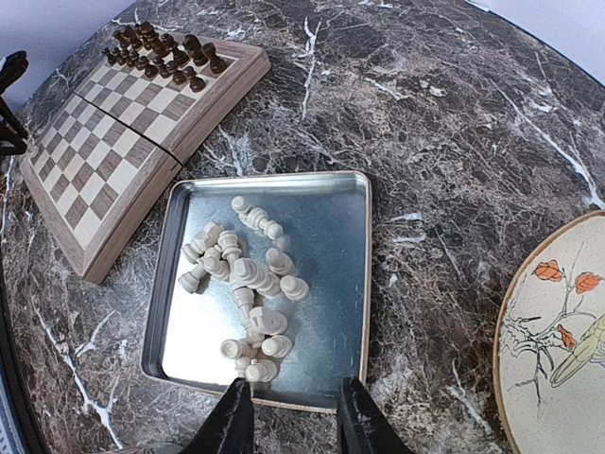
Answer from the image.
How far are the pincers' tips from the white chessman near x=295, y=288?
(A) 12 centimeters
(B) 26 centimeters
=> A
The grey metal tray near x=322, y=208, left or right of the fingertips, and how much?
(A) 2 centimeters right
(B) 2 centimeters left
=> A
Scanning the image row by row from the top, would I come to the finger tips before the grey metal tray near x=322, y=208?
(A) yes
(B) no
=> B
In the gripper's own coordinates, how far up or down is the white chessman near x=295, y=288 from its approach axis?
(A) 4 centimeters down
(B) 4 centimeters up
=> A
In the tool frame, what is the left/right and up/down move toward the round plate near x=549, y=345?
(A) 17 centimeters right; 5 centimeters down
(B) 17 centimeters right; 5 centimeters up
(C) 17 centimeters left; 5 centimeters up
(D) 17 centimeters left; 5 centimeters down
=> A
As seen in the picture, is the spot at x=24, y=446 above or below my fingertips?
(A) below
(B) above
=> A
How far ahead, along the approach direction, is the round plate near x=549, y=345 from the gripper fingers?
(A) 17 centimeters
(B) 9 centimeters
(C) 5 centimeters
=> C
